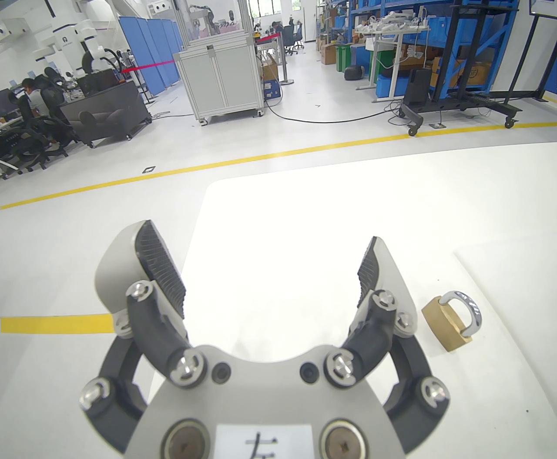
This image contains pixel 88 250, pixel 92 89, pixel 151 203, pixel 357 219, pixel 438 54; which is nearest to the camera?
pixel 357 219

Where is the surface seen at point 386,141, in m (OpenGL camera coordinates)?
(1.066, 0.813, -1.869)

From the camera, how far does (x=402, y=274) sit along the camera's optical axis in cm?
25.5

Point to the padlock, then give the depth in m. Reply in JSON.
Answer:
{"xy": [447, 324], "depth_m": 0.187}

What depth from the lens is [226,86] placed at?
8.572ft

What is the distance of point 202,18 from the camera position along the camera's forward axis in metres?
2.21

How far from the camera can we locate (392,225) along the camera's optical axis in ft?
1.01

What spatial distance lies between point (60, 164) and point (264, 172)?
3349 millimetres

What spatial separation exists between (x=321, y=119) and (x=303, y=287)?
8.759ft

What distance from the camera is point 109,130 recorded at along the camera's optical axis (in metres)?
2.98

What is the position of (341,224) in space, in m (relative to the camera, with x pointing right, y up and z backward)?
(0.112, 0.009, -0.326)

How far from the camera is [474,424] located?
0.15m

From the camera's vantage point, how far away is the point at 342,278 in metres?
0.27

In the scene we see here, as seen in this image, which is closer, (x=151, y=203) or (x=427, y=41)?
(x=151, y=203)

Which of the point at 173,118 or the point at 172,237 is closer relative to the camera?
the point at 172,237

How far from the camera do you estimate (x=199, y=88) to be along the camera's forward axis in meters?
2.63

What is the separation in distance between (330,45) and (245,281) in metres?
6.17

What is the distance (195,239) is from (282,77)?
16.349 ft
